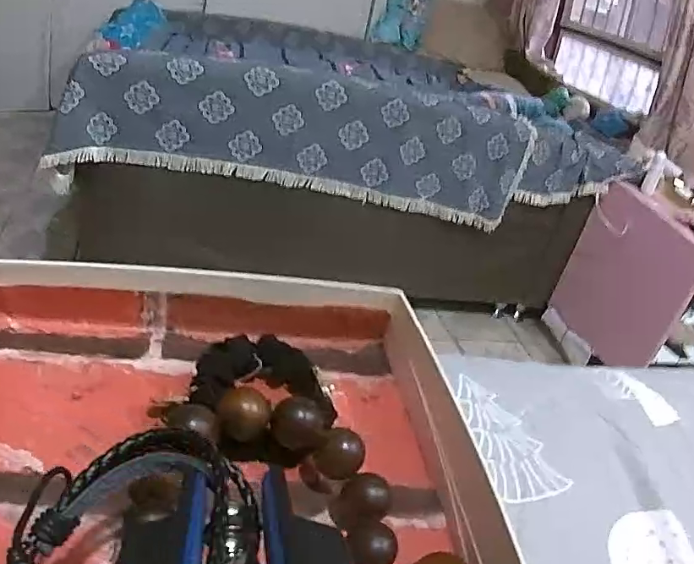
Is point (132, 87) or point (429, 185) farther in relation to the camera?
point (429, 185)

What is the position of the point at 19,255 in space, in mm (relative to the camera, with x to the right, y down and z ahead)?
(-1076, -114, 1493)

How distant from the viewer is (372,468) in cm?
20.5

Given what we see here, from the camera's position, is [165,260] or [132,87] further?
[165,260]

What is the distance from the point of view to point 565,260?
183.3 cm

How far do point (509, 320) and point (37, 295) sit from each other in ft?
6.202

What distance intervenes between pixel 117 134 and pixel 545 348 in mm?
1586

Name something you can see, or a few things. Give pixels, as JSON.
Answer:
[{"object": "braided bracelet", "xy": [145, 459]}]

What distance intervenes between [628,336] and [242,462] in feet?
5.546

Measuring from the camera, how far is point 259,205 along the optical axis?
54.38 inches

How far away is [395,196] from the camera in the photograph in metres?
1.474

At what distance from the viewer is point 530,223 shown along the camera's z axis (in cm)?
168.4

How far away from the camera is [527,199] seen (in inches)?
63.51

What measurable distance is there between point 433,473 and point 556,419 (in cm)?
9.9

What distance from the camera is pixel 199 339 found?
24.4 centimetres

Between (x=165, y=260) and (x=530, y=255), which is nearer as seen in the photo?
(x=165, y=260)

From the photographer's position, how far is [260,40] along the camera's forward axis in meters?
2.689

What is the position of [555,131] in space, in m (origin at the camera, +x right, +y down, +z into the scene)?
(0.704, -0.499, 1.577)
